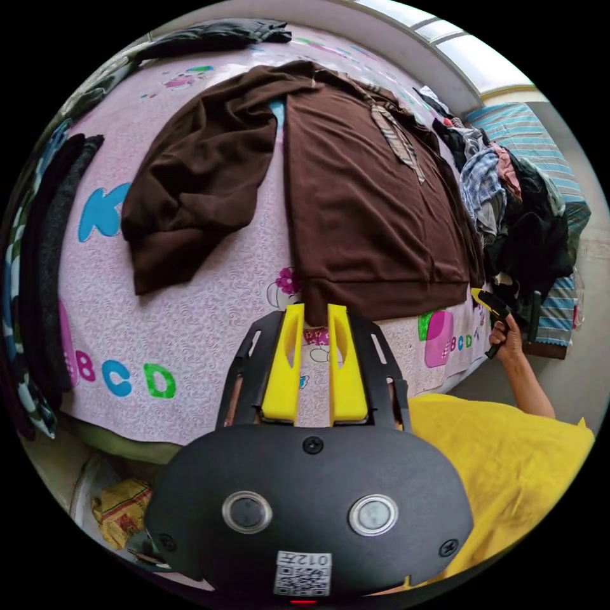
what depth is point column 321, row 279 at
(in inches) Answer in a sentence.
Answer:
In this image, the depth of point column 321, row 279 is roughly 8 inches.
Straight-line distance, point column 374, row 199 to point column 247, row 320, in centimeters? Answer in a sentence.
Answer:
The actual distance between point column 374, row 199 and point column 247, row 320 is close to 27 centimeters.
